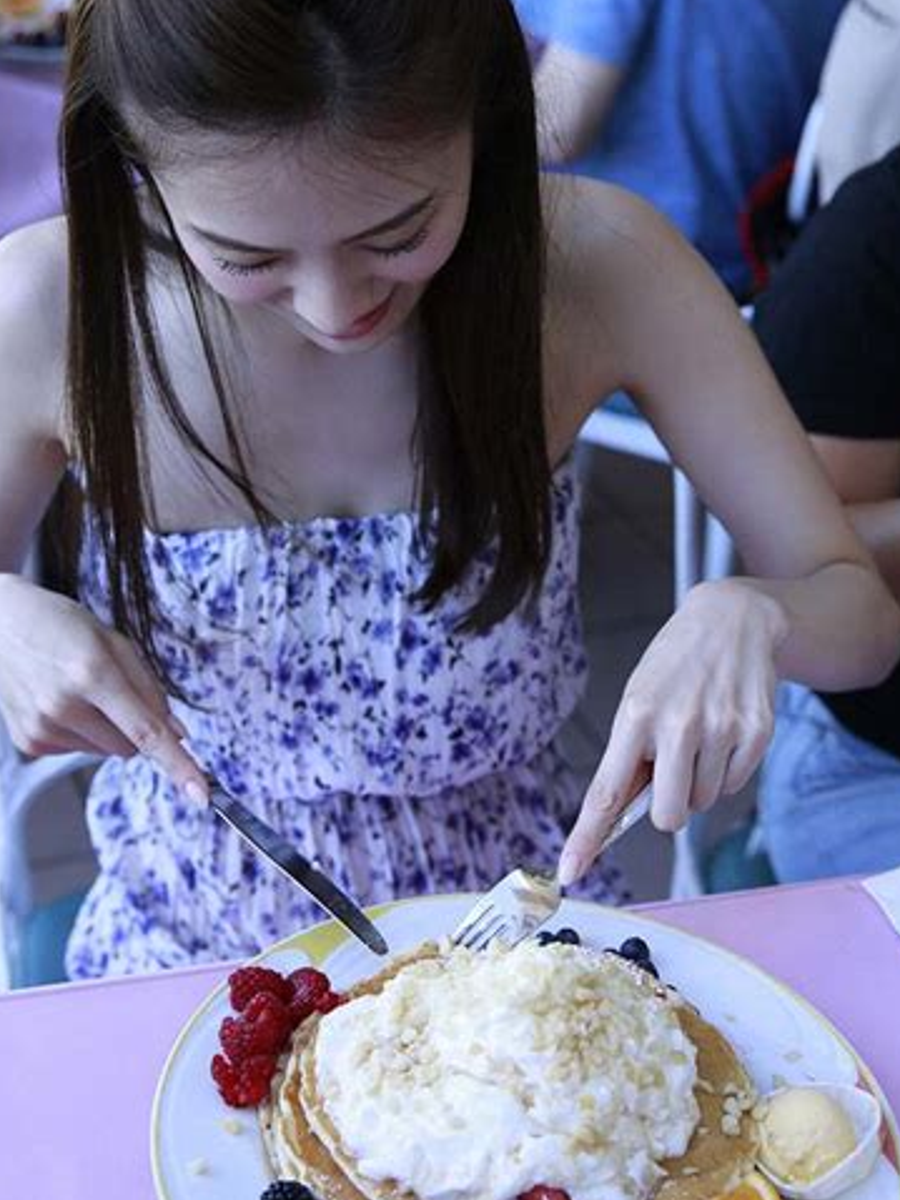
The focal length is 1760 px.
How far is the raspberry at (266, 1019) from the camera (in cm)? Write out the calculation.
Opposite edges: (266, 993), (266, 1052)
Actual size ≈ 3.2 cm
Size in the image = 1052 - 993 = 59 px
Depth = focal length * actual size / size in the image = 1760 * 3.2 / 59 = 95.5 cm
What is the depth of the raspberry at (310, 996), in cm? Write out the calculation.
Opposite edges: (305, 966), (319, 1014)
Actual size ≈ 2.7 cm
Size in the image = sqrt((319 - 305)^2 + (1014 - 966)^2) = 50 px
Depth = focal length * actual size / size in the image = 1760 * 2.7 / 50 = 95.0 cm
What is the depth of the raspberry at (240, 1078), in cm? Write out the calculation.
Opposite edges: (210, 1071), (277, 1071)
Actual size ≈ 3.4 cm
Size in the image = 277 - 210 = 67 px
Depth = focal length * actual size / size in the image = 1760 * 3.4 / 67 = 89.3 cm
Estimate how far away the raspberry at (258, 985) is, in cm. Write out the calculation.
Opposite edges: (228, 987), (291, 987)
Actual size ≈ 3.5 cm
Size in the image = 291 - 228 = 63 px
Depth = focal length * actual size / size in the image = 1760 * 3.5 / 63 = 97.8 cm
